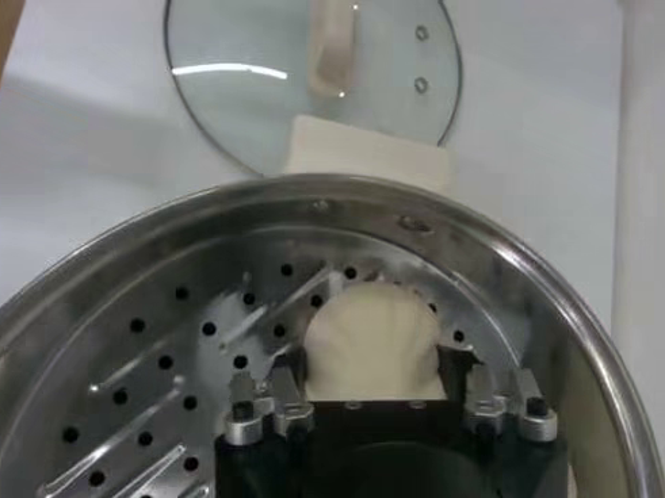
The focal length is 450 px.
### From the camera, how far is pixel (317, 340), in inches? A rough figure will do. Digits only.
9

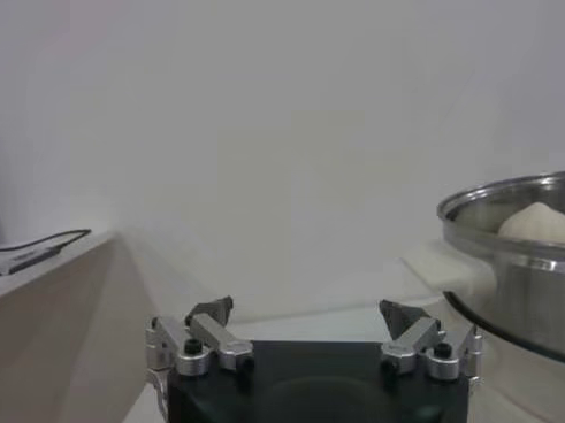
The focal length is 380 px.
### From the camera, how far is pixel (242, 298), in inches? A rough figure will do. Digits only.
27

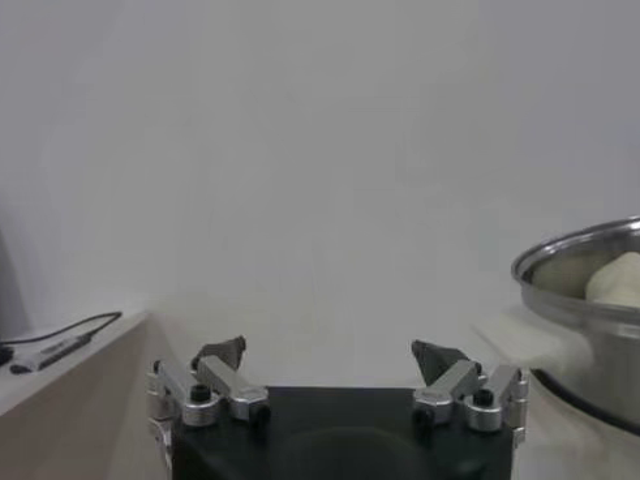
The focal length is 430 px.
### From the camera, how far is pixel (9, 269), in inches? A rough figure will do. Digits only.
27

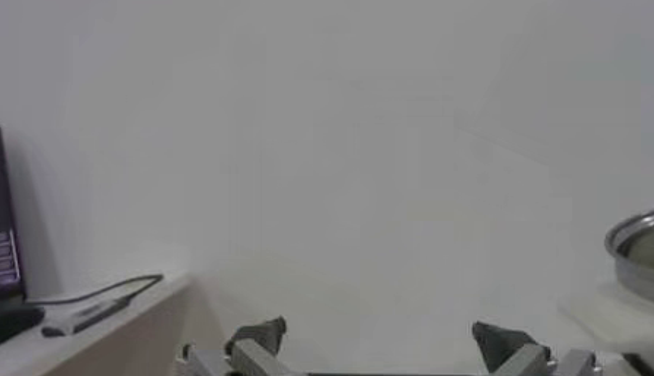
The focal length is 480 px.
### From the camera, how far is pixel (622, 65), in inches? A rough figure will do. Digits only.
23

